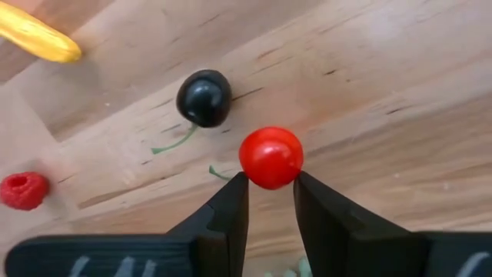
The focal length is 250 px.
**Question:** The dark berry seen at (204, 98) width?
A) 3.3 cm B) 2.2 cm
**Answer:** B) 2.2 cm

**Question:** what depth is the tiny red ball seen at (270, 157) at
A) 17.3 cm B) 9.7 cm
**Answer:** B) 9.7 cm

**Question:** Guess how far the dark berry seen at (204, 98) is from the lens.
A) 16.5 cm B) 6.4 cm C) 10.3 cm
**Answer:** C) 10.3 cm

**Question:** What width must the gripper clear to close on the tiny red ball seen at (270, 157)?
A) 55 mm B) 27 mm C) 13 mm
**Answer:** B) 27 mm

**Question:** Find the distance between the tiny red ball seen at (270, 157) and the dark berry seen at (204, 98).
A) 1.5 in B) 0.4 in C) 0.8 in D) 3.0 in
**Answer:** A) 1.5 in

